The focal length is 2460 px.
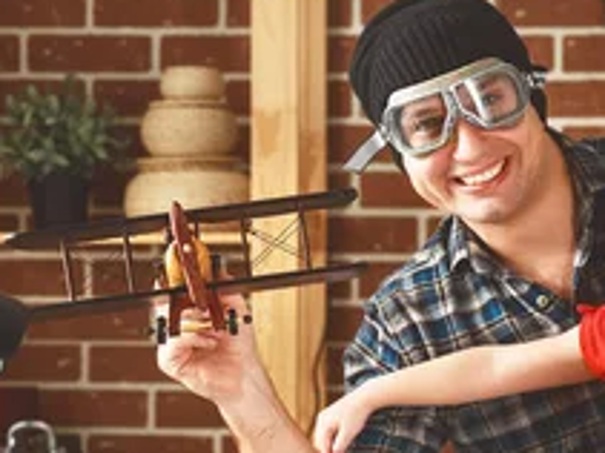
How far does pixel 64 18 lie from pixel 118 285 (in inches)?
19.9

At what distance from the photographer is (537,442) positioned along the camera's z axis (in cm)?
294

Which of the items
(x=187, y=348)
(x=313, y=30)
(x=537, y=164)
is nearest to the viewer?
(x=187, y=348)

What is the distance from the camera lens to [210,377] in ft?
8.08

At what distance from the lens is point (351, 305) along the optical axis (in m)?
4.49

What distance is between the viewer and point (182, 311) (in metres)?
2.37

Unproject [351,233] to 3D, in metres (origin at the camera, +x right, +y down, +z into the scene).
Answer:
(0.09, 0.01, 4.48)

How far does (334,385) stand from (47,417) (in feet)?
1.78

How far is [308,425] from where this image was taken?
13.7 ft

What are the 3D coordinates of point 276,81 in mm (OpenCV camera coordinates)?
(-44, -247, 4211)

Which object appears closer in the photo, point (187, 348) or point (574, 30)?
point (187, 348)

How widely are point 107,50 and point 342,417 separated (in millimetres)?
1948

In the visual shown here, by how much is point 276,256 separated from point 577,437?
117 centimetres

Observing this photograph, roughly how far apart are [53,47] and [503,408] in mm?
1859

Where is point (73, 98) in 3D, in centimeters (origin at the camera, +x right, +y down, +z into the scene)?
(-41, -23, 441)

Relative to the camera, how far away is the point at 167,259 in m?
2.35

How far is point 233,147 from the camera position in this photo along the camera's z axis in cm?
437

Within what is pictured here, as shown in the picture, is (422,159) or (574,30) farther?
(574,30)

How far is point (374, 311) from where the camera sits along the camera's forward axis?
3041 millimetres

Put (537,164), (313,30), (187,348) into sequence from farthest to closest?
1. (313,30)
2. (537,164)
3. (187,348)

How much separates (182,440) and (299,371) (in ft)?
1.57

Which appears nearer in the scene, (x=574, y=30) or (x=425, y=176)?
(x=425, y=176)

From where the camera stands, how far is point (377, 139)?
9.55ft
